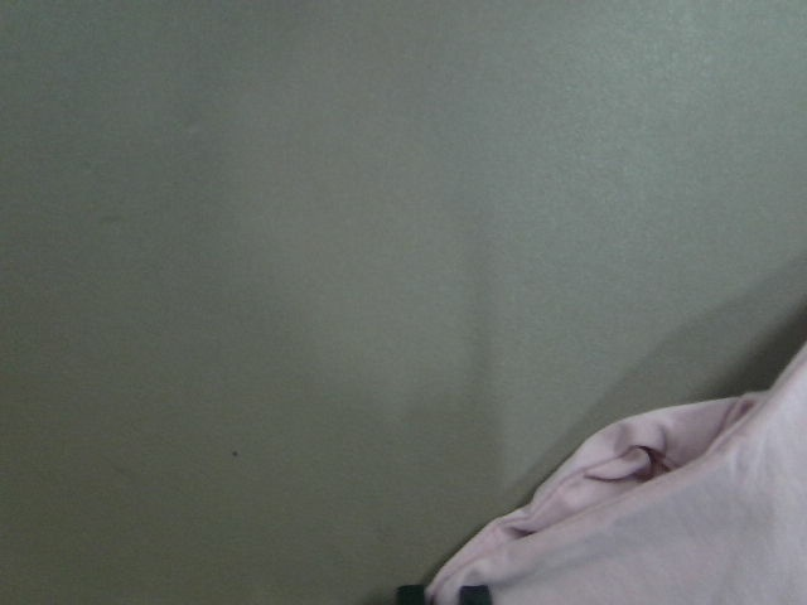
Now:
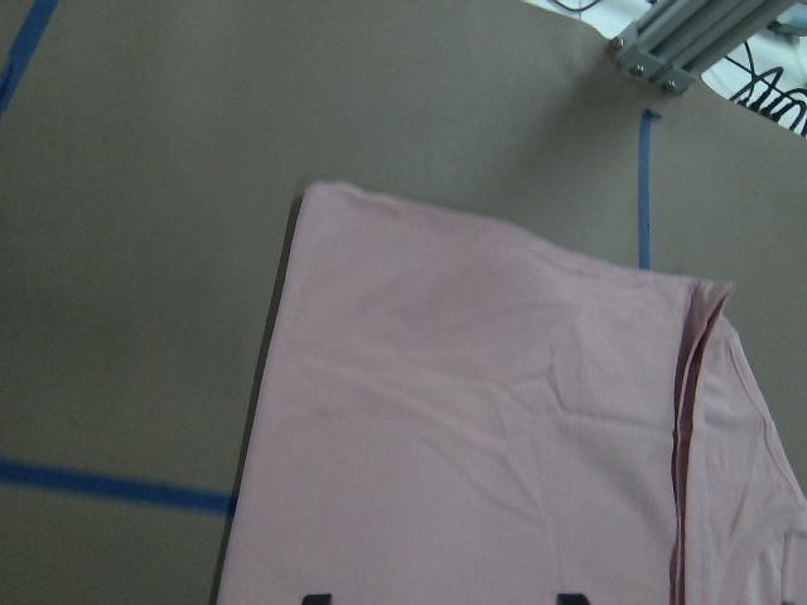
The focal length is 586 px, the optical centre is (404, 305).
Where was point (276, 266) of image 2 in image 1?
out of view
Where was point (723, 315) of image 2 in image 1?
out of view
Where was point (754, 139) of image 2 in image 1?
out of view
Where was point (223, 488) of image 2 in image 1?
out of view
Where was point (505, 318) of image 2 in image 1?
out of view
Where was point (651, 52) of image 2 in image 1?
out of view
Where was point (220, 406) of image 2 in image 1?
out of view
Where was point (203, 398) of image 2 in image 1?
out of view
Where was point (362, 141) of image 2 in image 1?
out of view
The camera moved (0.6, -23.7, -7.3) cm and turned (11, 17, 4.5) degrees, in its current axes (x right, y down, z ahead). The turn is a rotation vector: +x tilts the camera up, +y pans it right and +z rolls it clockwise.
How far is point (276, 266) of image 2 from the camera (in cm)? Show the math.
In image 1: out of view, so can't triangulate
Depth: about 31.4 cm
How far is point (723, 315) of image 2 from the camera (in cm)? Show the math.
In image 1: out of view, so can't triangulate
Depth: about 43.4 cm
